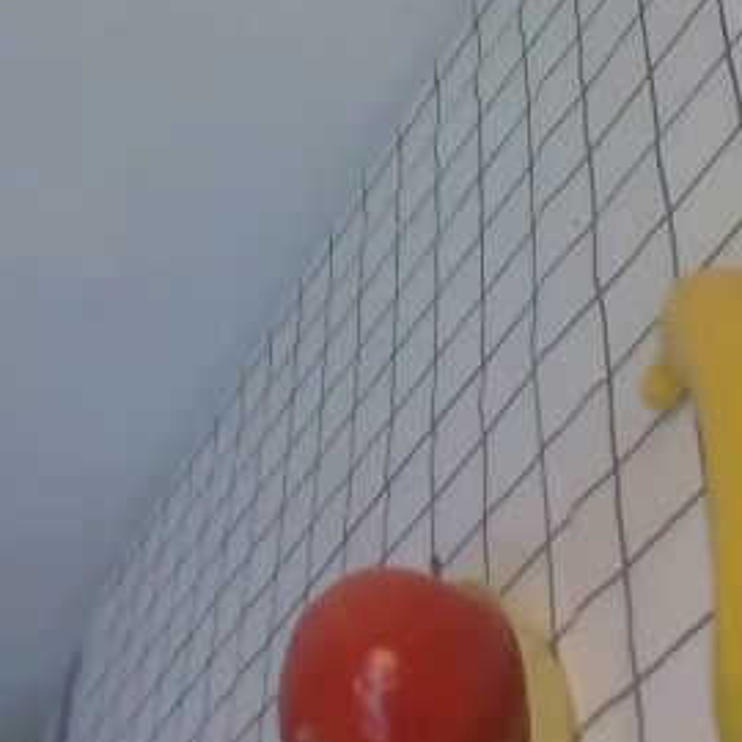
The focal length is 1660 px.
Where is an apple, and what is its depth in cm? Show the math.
Pixel: (399, 671)
Endpoints: (287, 663), (520, 663)
Apparent size = 520 − 287 = 233 px
True size ≈ 7.6 cm
Distance from the camera = focal length × true size / apparent size = 1660 × 7.6 / 233 = 54.1 cm
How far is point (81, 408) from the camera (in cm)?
114.0
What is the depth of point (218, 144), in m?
1.028
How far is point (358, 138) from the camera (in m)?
1.032
